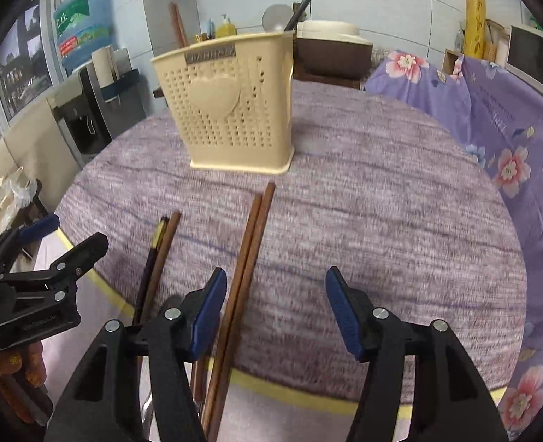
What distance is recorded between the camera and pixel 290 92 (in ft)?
0.660

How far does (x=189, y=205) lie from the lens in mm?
225

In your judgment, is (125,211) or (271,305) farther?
(125,211)

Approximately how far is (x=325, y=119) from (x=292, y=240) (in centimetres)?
24.3

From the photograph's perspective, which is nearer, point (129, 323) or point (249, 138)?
point (129, 323)

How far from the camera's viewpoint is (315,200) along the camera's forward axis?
0.216m

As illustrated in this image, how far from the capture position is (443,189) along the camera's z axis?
0.682 feet

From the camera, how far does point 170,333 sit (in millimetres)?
64

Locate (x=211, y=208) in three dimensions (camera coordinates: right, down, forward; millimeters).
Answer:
(-63, -13, 219)

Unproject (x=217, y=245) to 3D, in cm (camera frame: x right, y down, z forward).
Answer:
(-4.9, 2.2, 19.1)

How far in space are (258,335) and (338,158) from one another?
219 mm

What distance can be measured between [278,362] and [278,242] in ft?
0.327

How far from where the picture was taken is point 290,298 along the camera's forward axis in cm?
15.6

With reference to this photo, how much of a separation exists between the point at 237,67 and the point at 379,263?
0.683 feet

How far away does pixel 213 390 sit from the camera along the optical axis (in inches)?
4.40

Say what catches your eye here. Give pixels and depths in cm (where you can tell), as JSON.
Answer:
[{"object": "cream perforated utensil holder", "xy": [233, 108], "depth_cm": 18.9}, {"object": "purple floral cloth", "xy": [488, 101]}, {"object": "rice cooker", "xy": [329, 47], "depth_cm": 44.4}]

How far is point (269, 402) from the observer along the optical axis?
0.352ft

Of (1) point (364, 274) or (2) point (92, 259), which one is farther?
(1) point (364, 274)
